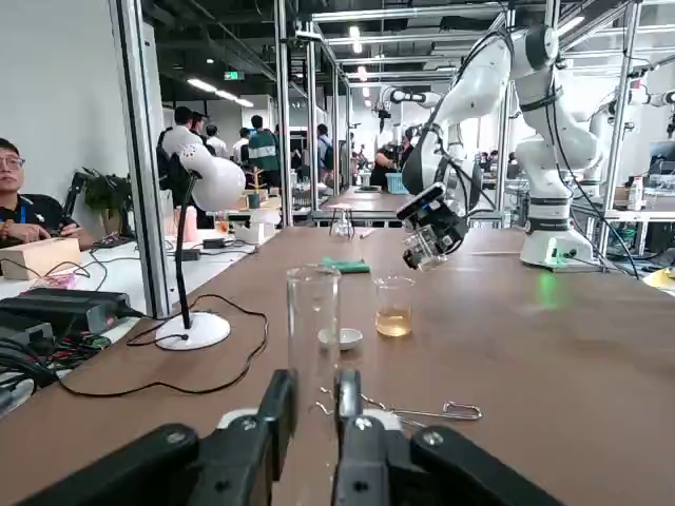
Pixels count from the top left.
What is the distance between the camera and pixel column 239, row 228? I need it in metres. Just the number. 1.748
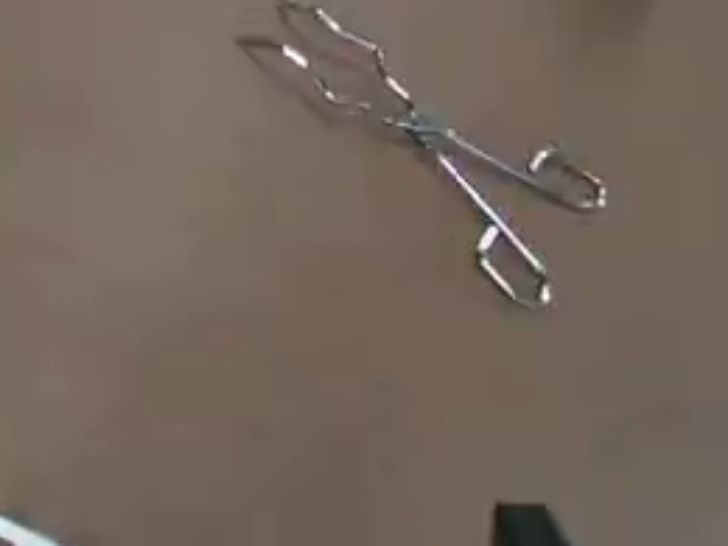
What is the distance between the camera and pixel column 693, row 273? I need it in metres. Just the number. 0.673
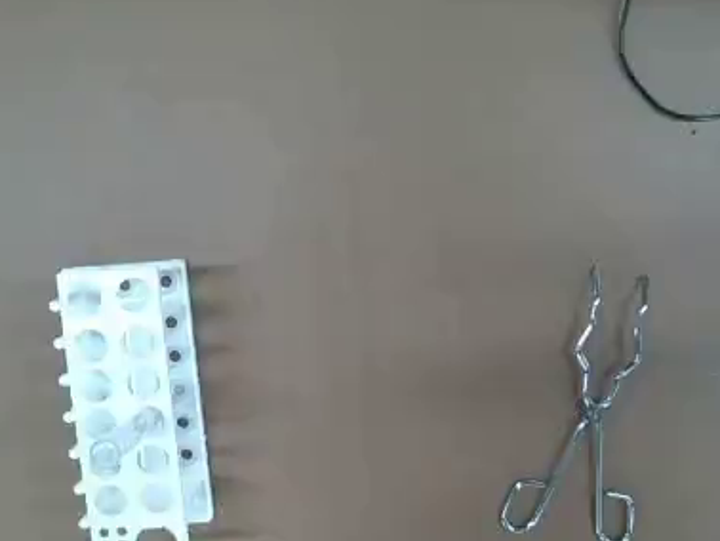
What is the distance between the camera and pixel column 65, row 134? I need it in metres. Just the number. 0.582
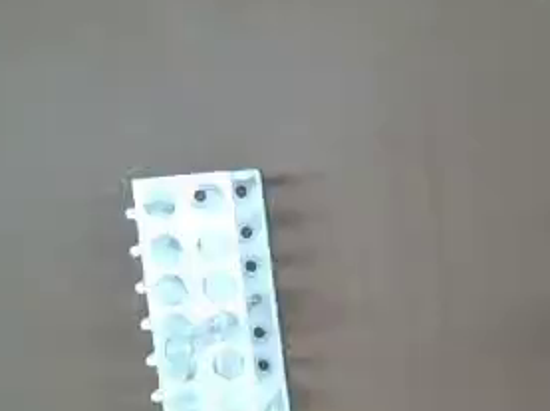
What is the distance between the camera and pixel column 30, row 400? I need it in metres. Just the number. 0.694
